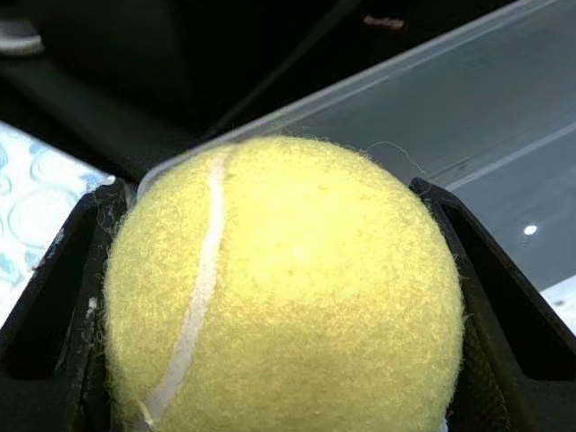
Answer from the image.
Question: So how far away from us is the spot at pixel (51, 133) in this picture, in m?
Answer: 0.341 meters

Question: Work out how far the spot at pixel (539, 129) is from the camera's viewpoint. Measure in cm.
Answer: 29.5 centimeters

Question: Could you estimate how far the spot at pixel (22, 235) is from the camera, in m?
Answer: 0.267 meters

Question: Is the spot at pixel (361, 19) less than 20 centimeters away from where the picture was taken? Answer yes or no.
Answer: no

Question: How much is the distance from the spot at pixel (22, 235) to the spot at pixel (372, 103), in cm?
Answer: 17.0 centimeters

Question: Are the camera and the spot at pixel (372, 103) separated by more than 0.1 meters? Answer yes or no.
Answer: yes

